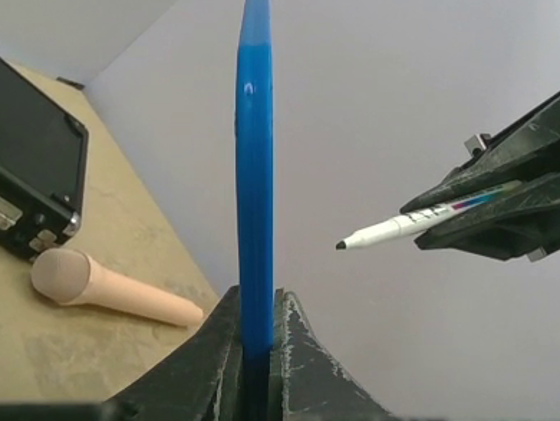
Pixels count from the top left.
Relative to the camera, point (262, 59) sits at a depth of 3.7 in.
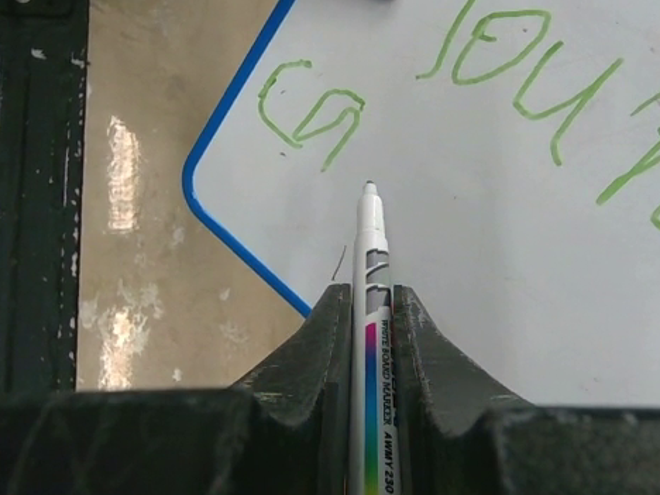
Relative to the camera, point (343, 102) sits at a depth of 8.8 in.
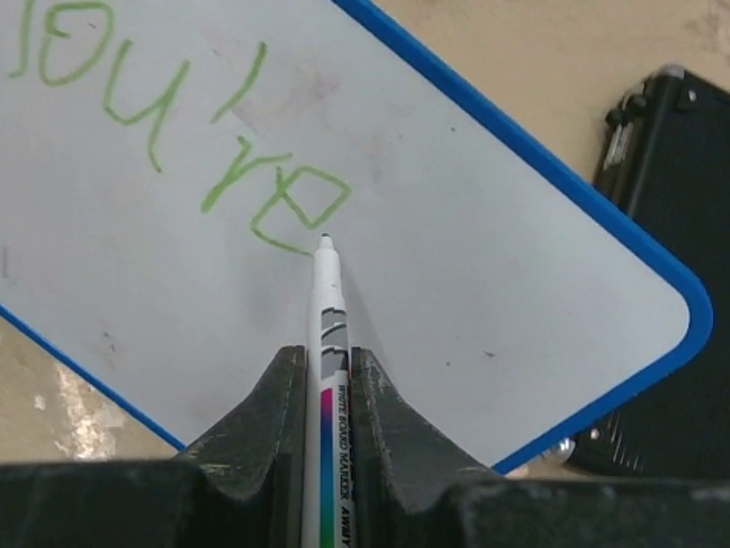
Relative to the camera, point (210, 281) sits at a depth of 8.6 in.
